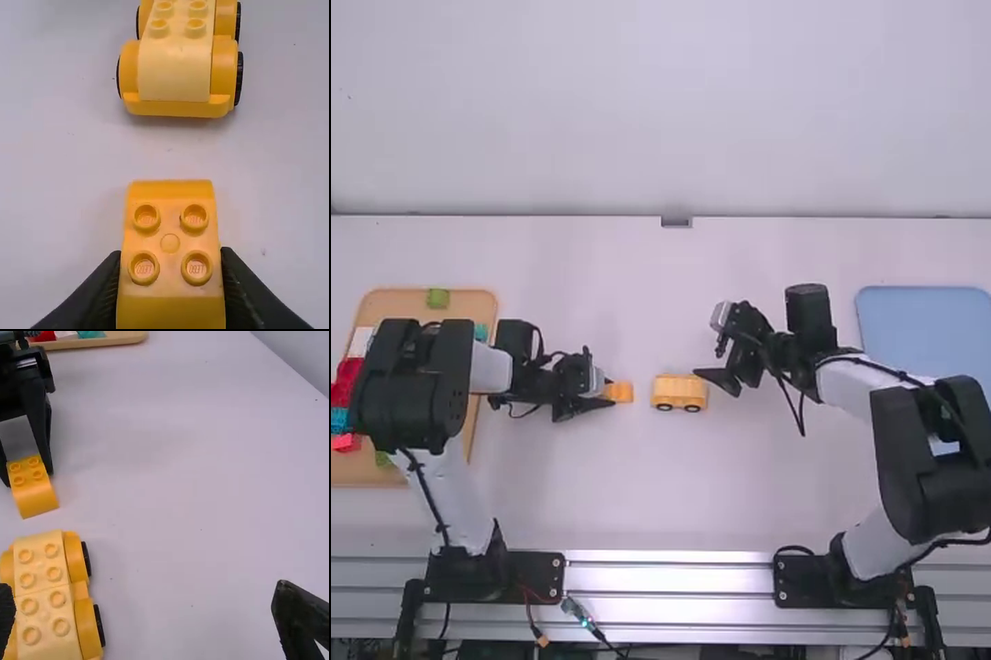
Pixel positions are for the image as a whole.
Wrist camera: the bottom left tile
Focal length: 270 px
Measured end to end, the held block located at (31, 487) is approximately 2 inches.
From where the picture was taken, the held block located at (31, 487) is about 9 inches away.
